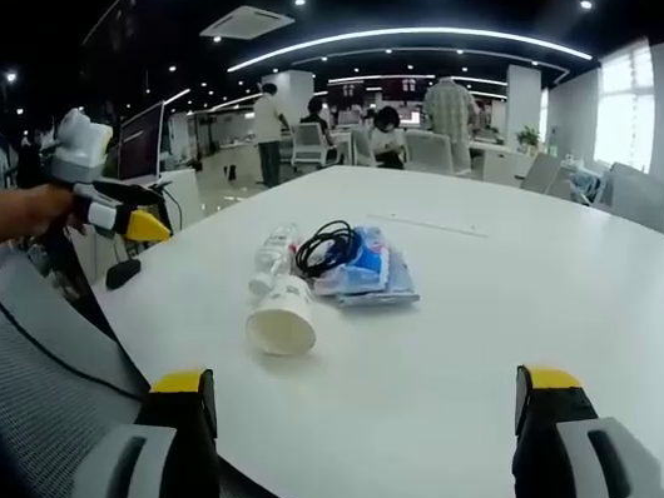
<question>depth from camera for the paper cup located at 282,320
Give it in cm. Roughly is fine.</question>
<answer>26</answer>
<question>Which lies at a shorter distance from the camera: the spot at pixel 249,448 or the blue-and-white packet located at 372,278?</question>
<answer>spot at pixel 249,448</answer>
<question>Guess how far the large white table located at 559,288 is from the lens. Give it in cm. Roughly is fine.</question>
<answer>32</answer>
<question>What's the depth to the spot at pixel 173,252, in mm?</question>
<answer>543</answer>
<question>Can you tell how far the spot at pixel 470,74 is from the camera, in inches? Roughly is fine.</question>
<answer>172</answer>
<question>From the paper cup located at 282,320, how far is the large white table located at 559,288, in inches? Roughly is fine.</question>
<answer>17</answer>
